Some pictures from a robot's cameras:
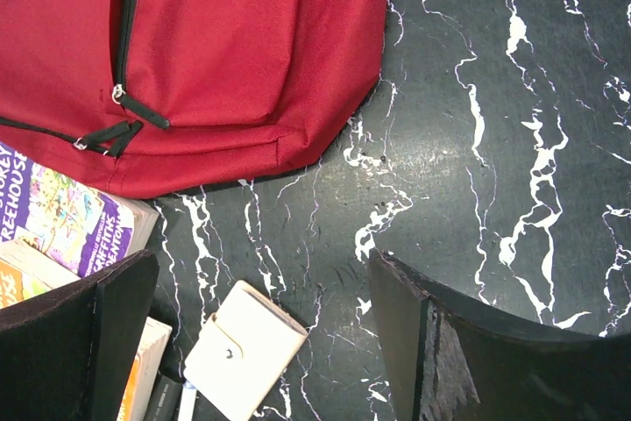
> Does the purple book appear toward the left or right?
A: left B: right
A
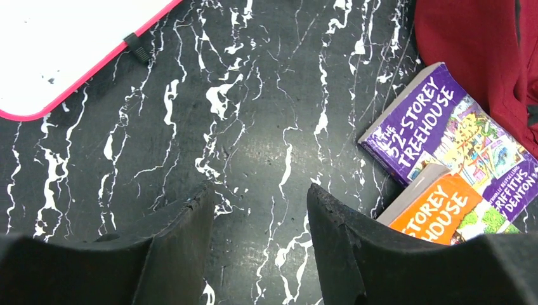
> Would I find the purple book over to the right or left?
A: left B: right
B
